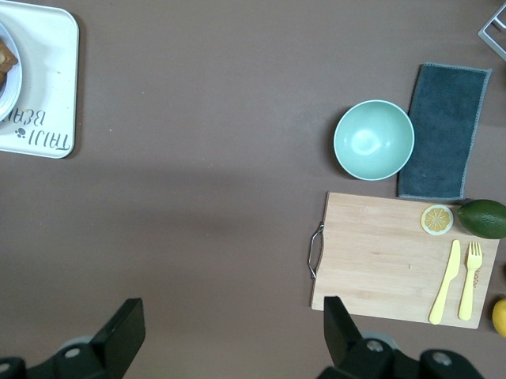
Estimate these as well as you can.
**If this photo were mirrored left to right, would the tray seen at (382, 264) end up on the left half?**
Yes.

**Would someone who claims the green bowl seen at (375, 133) lies right of the image centre be mistaken?**
No.

